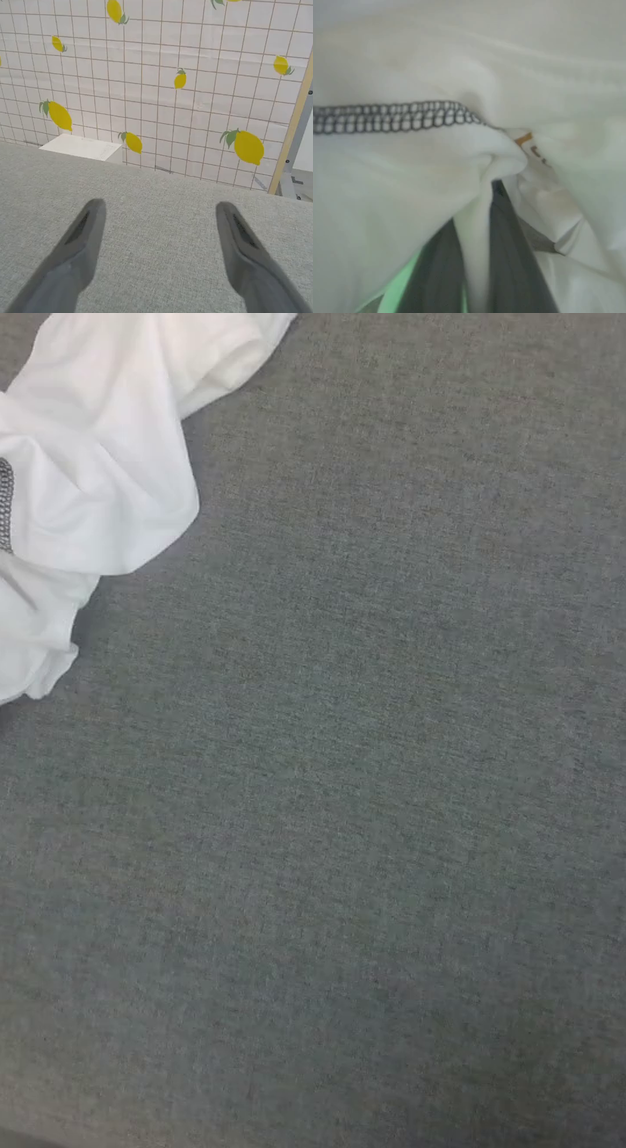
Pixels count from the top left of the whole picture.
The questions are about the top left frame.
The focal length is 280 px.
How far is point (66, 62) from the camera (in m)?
0.80
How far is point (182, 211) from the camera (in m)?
0.24
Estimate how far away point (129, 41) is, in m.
0.71
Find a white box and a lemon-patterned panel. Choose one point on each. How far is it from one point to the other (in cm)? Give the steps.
White box: pixel (82, 147), depth ≈ 86.1 cm
Lemon-patterned panel: pixel (128, 64), depth ≈ 74.6 cm
Offset across the image ≈ 25.7 cm
Depth offset = 86.1 - 74.6 = 11.5 cm
Straight-line distance = √(offset across the image² + depth offset²) = √(25.7² + 11.5²) = 28.2 cm
